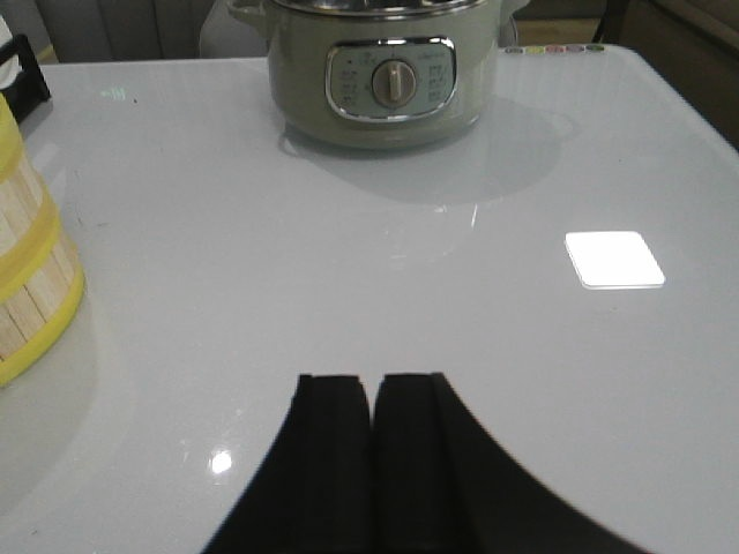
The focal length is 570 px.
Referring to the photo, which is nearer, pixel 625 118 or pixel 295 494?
pixel 295 494

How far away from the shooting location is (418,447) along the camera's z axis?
9.3 centimetres

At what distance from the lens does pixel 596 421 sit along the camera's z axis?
34.4cm

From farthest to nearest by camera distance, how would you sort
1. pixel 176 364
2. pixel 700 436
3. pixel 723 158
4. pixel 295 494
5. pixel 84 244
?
pixel 723 158 > pixel 84 244 > pixel 176 364 > pixel 700 436 > pixel 295 494

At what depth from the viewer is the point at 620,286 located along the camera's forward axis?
1.426 feet

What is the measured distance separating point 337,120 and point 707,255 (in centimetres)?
34.6

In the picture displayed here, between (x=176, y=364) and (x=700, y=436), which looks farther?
(x=176, y=364)

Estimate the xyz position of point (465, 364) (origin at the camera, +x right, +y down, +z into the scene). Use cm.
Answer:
(6.7, 6.7, 37.9)

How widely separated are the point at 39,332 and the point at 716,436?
0.43m

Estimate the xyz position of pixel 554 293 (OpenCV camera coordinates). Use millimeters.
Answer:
(143, 23, 431)

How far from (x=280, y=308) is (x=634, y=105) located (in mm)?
508

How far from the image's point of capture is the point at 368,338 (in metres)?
0.40

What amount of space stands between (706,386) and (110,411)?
37.6 centimetres

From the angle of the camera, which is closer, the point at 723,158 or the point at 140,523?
the point at 140,523

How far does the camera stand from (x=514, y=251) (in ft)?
1.55

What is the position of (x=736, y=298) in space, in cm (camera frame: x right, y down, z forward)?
(27.3, 2.5, 42.3)

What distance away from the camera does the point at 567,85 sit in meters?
0.73

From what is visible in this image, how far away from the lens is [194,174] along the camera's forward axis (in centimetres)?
58.7

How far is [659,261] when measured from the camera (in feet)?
1.50

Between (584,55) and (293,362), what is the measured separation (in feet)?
2.16

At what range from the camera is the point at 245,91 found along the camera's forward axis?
74.4cm

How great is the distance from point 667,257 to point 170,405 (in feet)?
1.28

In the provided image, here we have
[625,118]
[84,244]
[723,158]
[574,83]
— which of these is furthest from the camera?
[574,83]
